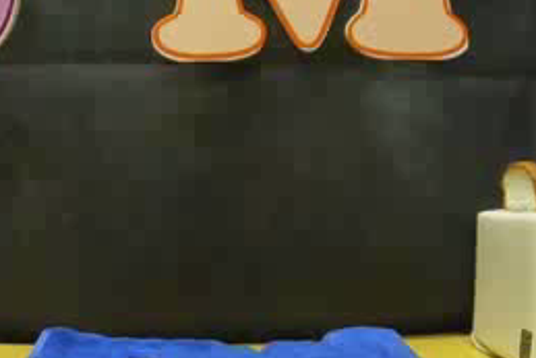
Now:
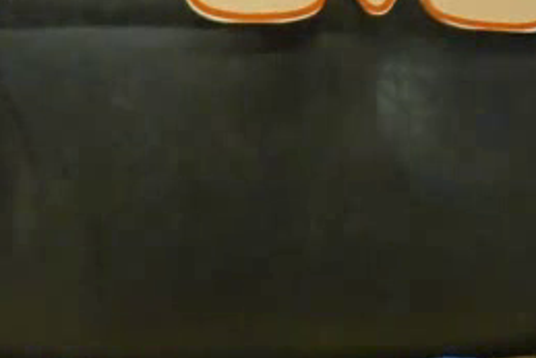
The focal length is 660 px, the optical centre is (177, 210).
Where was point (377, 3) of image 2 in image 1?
[308, 41]
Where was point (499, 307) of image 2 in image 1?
[422, 287]
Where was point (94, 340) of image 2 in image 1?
[88, 315]
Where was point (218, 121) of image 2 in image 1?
[181, 138]
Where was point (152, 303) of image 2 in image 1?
[131, 284]
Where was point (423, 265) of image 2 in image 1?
[352, 254]
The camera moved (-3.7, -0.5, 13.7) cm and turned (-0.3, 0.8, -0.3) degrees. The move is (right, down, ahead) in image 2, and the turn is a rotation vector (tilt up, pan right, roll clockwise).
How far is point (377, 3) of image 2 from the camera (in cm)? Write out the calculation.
Match in image 1: (308, 41)
Lens distortion: too large to triangulate
Depth ≈ 49.4 cm
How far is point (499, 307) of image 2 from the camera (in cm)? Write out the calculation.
Match in image 1: (422, 287)
Lens distortion: too large to triangulate
Depth ≈ 53.8 cm
